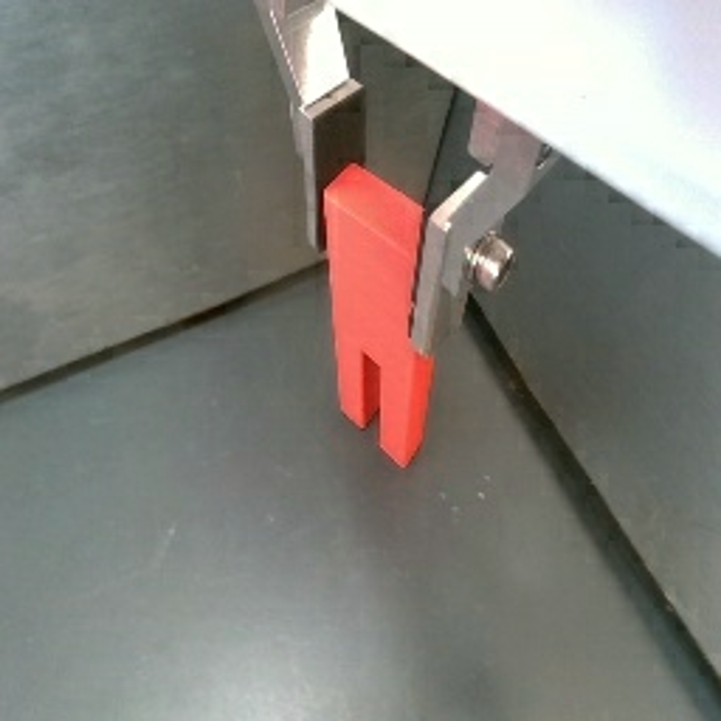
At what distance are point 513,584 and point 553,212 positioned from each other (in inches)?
5.29

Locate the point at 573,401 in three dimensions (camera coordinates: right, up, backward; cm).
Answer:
(9.9, -1.3, -19.7)

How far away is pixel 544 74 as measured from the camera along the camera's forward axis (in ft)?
0.22

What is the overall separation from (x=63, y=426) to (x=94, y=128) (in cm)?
11.6

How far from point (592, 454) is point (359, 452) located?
0.10 meters

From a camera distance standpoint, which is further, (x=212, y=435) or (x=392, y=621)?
(x=212, y=435)

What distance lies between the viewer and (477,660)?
0.17 meters

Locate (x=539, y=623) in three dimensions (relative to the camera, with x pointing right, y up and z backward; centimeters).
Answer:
(7.4, -7.7, -17.3)

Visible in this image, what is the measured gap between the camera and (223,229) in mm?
246

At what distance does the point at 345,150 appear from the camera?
14.3 cm

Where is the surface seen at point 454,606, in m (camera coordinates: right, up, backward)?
(0.041, -0.074, -0.177)

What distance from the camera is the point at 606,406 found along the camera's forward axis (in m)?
0.19

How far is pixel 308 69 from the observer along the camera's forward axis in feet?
0.42

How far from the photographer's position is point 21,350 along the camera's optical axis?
22.6cm

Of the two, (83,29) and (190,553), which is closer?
(190,553)

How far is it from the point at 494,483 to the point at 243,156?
0.604ft

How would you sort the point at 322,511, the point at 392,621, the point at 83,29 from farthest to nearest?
1. the point at 83,29
2. the point at 322,511
3. the point at 392,621

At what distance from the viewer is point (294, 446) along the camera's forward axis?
214 millimetres

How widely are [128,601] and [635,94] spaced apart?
0.678 ft

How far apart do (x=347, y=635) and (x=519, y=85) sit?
0.16 meters

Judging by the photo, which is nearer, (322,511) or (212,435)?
(322,511)

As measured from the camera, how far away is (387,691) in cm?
16.4

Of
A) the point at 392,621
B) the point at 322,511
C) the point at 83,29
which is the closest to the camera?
the point at 392,621
